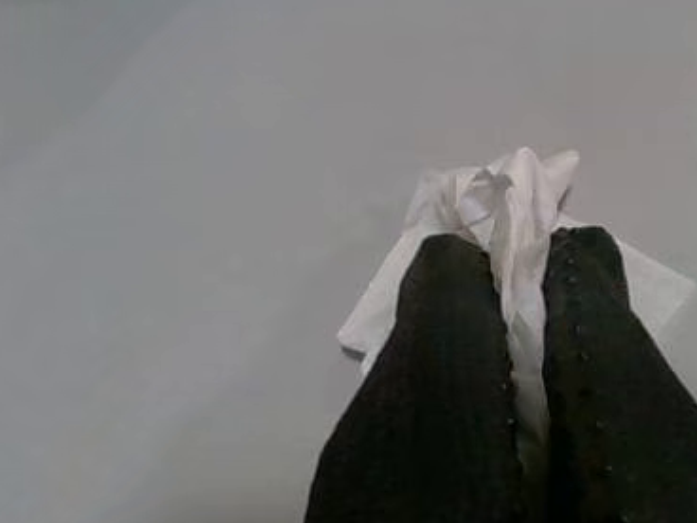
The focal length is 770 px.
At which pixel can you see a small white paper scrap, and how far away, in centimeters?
(493, 192), 11.0 centimeters

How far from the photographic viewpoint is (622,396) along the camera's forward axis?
0.227 feet

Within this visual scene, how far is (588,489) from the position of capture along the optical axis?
64 millimetres

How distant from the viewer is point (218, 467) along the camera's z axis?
0.336 feet

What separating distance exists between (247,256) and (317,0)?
0.060 m

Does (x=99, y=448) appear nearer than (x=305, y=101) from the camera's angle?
Yes

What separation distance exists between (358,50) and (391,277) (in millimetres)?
49

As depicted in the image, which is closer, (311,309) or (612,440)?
(612,440)

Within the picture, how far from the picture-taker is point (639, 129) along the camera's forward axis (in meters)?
0.109

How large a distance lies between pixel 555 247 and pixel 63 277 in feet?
0.256

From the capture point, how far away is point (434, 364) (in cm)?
7.2

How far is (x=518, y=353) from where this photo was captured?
0.090 metres

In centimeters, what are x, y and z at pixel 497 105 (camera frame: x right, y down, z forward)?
(2.4, -2.5, 12.1)

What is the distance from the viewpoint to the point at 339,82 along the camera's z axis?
135 mm

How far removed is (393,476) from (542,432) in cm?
2.5

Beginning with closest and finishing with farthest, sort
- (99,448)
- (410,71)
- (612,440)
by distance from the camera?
(612,440) → (99,448) → (410,71)

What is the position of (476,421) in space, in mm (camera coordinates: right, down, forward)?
(11, 14, 66)

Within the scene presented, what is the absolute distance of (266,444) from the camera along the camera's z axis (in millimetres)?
102
